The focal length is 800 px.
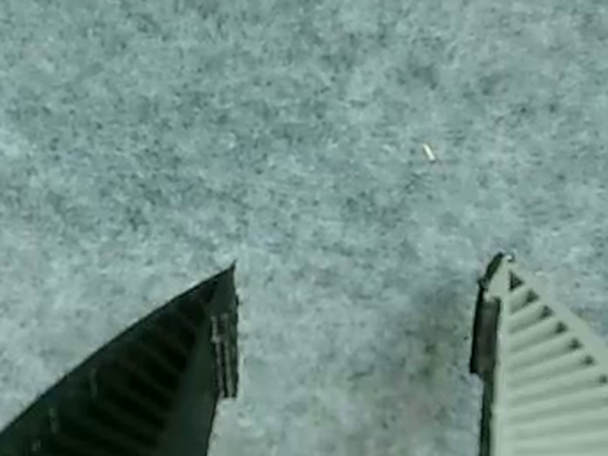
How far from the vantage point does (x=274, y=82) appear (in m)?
0.126

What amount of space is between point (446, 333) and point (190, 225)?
48 mm

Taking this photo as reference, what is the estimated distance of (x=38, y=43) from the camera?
0.123 m

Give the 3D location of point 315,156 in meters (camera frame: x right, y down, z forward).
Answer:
(0.002, -0.012, 0.130)

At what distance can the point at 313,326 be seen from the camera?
0.138 m

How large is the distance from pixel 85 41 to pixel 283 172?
3.8 centimetres

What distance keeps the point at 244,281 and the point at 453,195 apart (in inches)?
1.49

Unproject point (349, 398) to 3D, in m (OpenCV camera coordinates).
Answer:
(0.008, 0.030, 0.142)

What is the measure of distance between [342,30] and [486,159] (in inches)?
1.26

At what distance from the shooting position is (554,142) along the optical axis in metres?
0.132

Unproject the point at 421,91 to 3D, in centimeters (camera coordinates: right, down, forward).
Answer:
(1.9, -2.2, 12.8)

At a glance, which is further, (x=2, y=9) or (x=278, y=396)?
(x=278, y=396)

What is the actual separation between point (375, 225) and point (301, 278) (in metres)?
0.015

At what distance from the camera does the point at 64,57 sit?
0.123 meters

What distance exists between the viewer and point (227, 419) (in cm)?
14.2

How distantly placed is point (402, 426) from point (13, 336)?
0.069 metres

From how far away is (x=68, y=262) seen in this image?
0.434ft

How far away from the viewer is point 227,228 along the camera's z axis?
0.132 metres

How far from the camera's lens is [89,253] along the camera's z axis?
132 mm
